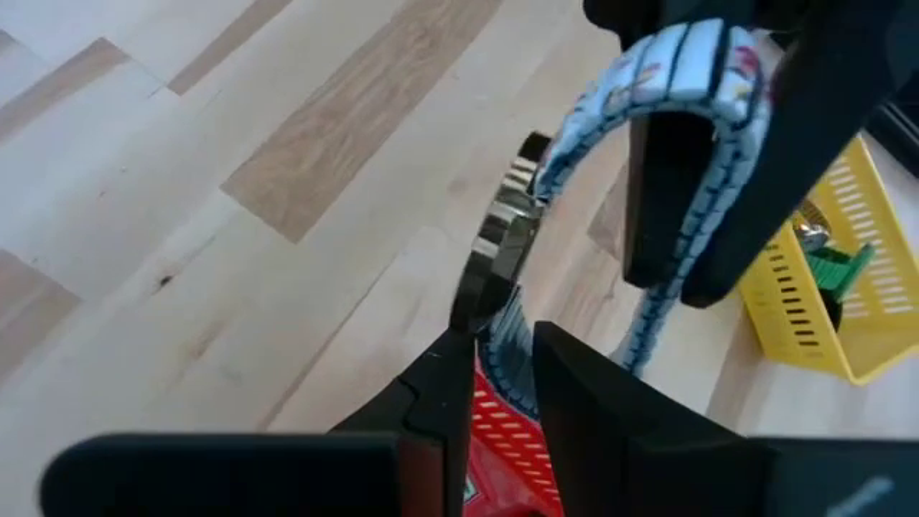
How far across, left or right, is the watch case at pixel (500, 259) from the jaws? 0.004 m to the left.
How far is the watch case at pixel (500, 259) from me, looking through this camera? Approx. 0.084 m.
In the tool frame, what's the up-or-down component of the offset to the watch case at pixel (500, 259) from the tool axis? 0.027 m up.
